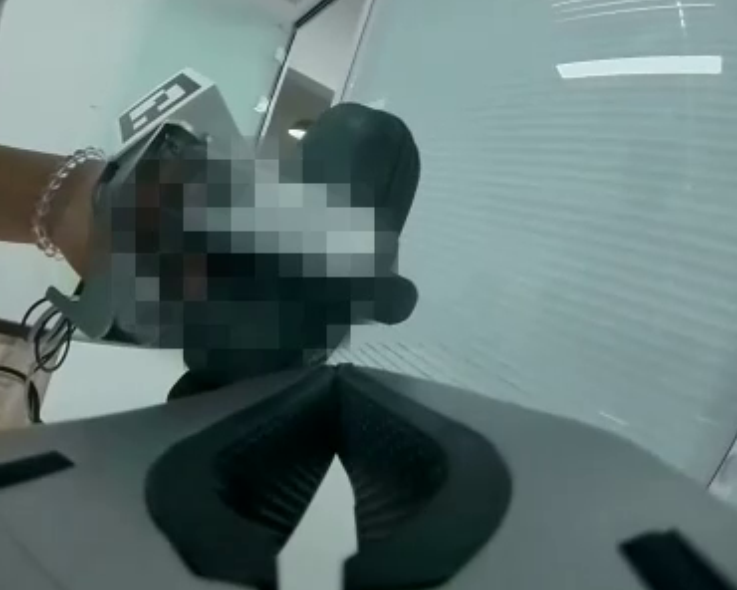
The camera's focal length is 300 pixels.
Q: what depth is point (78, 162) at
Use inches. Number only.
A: 5
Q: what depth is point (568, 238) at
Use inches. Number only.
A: 17
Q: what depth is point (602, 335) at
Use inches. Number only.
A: 16
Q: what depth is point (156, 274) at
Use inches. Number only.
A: 5
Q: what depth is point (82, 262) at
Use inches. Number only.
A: 5
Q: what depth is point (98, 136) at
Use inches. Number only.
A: 41
